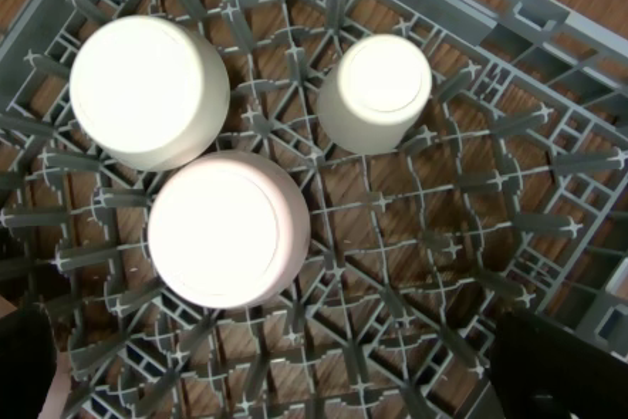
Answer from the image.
How wide should I open the fingers to get around the small white cup near (151, 90)? 4.4 in.
